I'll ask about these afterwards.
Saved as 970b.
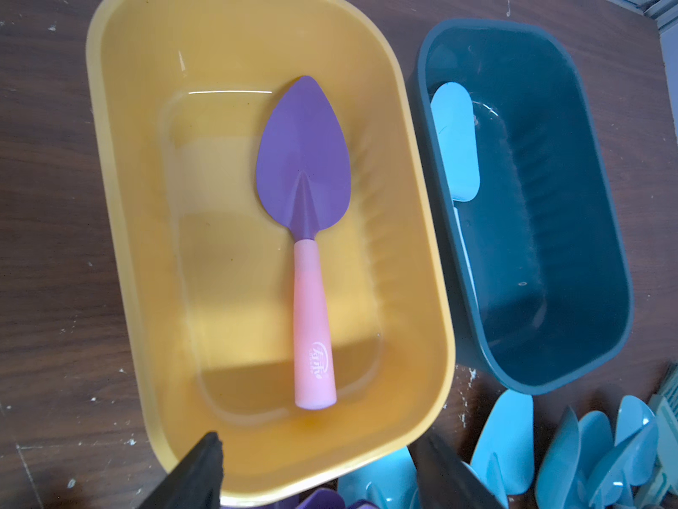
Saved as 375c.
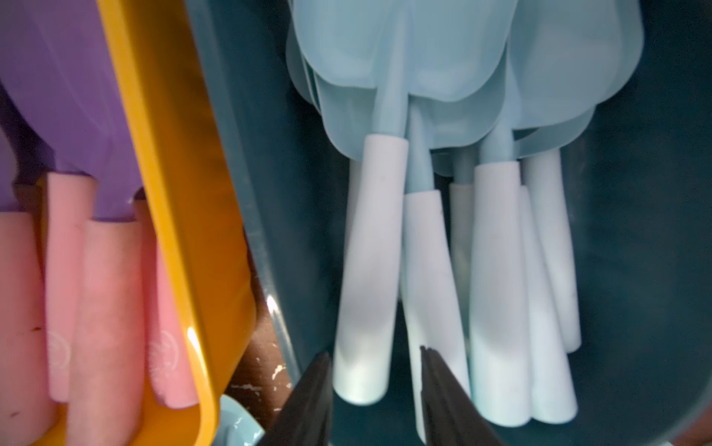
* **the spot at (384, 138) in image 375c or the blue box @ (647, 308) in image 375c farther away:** The blue box @ (647, 308) in image 375c.
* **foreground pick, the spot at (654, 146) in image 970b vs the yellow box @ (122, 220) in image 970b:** The yellow box @ (122, 220) in image 970b.
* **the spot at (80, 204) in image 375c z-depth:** 11.8 centimeters.
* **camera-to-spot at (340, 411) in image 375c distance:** 11.1 centimeters.
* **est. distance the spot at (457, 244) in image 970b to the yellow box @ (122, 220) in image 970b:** 18.4 centimeters.
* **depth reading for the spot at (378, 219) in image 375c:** 9.5 centimeters.
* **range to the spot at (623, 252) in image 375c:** 12.9 centimeters.
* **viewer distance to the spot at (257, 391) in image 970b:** 18.8 centimeters.
